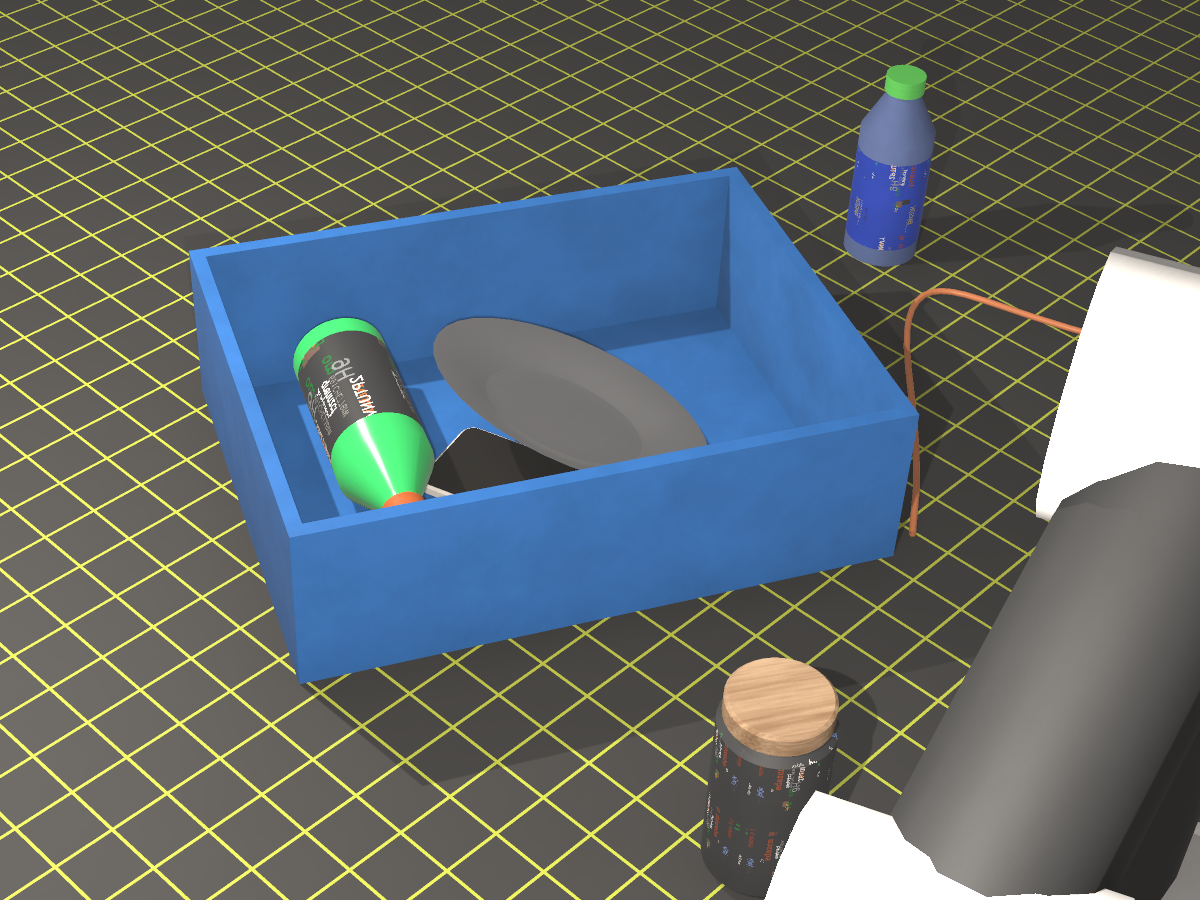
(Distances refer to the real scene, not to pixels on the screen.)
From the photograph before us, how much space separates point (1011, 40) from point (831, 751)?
103.3cm

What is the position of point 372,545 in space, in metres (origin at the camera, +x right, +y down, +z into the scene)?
(-0.132, 0.056, 1.203)

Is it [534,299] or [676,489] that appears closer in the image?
[676,489]

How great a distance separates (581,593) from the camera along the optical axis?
128.9cm

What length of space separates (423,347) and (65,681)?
384 millimetres

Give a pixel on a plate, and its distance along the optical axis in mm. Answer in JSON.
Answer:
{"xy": [561, 394], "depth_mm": 1443}

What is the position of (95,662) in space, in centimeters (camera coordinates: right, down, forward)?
(-30.8, 13.0, 126.0)

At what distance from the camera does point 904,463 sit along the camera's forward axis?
1315 mm

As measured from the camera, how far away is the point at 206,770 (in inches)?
47.18

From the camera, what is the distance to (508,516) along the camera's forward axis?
1.226m

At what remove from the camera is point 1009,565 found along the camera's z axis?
1.366 m

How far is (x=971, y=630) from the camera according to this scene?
1317 mm

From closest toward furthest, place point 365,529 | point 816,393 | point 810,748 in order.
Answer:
point 810,748 → point 365,529 → point 816,393

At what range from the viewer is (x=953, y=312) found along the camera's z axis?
1585 millimetres

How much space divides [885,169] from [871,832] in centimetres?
97.9

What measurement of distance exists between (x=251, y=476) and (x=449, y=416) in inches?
7.96

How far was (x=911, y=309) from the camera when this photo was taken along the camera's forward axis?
1577 mm

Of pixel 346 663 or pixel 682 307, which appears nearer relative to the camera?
pixel 346 663
